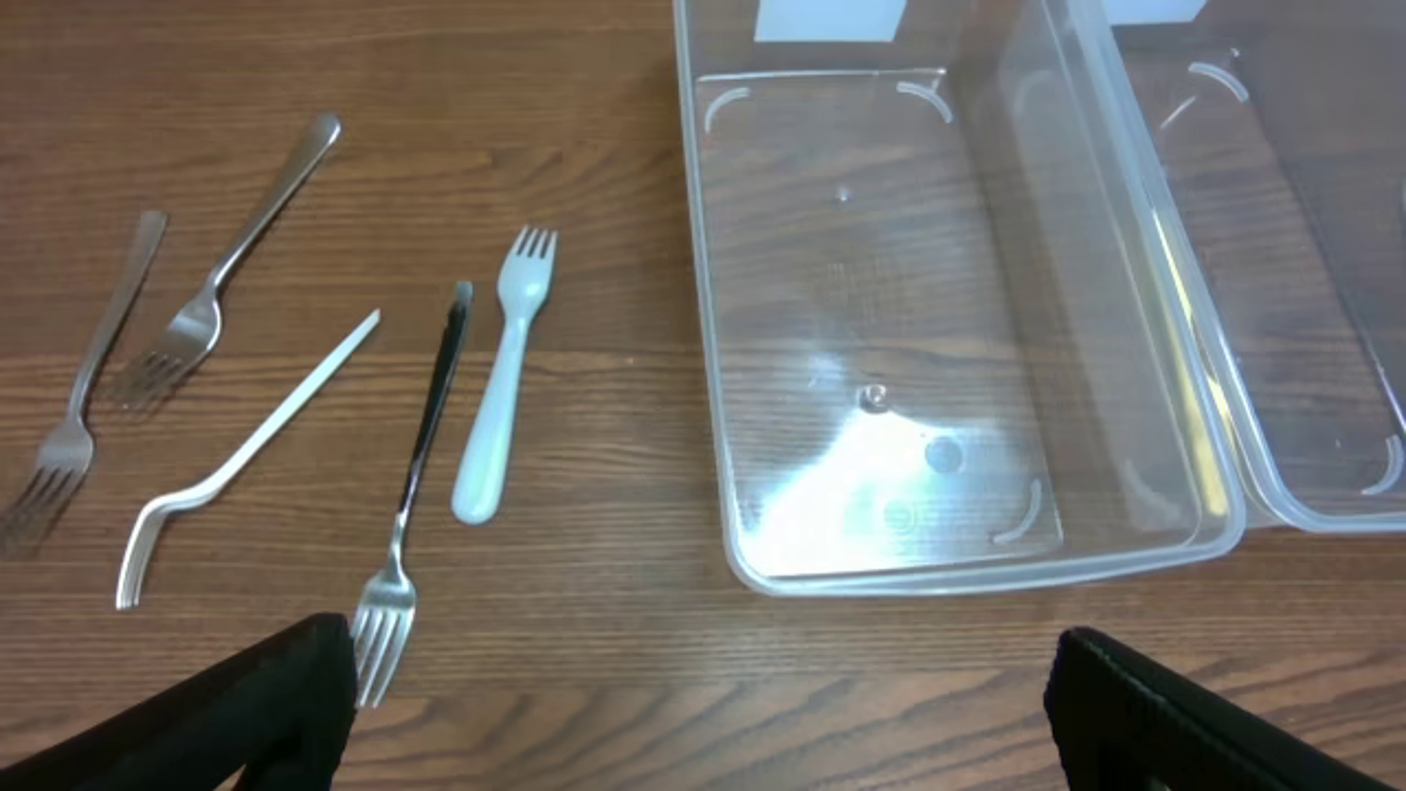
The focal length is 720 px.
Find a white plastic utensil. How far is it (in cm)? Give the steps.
Pixel: (523, 277)
Edges: (469, 524), (536, 230)
Size in pixels = √((536 - 469)² + (524 - 230)²) = 302 px
Real size ≈ 15.6 cm
Distance from the camera = focal length × real size / size in pixels = 720 × 15.6 / 302 = 37.2 cm
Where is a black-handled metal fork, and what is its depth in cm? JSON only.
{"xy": [387, 594], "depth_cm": 31.5}
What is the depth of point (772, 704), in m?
0.309
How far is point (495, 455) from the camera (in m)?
0.335
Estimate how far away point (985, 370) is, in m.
0.366
